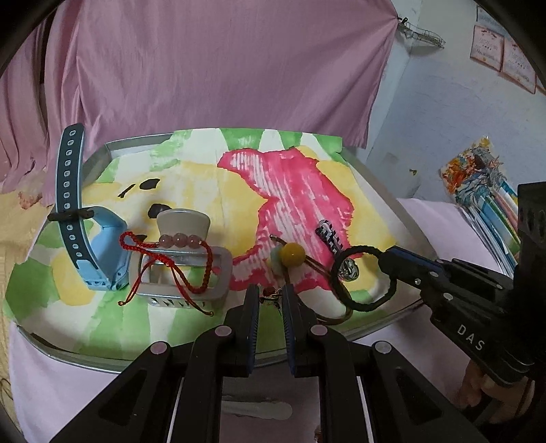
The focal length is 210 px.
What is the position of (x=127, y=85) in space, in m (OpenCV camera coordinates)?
(-0.512, -0.545, 0.465)

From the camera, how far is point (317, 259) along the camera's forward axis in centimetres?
17.0

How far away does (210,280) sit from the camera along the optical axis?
4.40 inches

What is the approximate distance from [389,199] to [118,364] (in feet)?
0.97

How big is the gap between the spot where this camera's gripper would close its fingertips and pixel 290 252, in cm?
3.0

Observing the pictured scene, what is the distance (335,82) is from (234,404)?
1062 mm

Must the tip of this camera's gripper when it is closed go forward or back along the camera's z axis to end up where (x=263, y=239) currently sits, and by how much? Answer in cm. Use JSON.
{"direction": "forward", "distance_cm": 4.4}

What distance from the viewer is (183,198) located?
190 mm

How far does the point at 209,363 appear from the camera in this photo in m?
0.06

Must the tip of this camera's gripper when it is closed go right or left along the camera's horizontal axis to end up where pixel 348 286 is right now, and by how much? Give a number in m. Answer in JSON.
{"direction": "right", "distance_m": 0.063}

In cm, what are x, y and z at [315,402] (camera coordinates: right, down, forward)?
(2.8, 10.2, 9.8)

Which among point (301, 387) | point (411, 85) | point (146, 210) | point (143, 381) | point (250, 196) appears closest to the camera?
point (143, 381)

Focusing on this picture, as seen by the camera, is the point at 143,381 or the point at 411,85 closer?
the point at 143,381

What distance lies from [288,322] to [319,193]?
185 millimetres

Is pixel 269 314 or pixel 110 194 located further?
pixel 110 194

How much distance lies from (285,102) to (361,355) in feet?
3.06

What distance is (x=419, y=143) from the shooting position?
0.85 m

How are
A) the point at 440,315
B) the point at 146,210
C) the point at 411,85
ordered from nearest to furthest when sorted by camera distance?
the point at 440,315, the point at 146,210, the point at 411,85

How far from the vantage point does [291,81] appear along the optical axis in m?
0.70

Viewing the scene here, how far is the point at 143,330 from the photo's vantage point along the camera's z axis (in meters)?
0.10

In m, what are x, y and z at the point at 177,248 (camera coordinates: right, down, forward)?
(-0.052, 0.006, 0.112)

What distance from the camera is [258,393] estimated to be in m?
0.10

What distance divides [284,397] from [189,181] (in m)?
0.21

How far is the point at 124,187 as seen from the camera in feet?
0.60

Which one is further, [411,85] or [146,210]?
[411,85]

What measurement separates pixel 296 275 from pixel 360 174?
187mm

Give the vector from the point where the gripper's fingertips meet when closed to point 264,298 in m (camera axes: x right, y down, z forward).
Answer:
(-0.004, 0.007, 0.008)
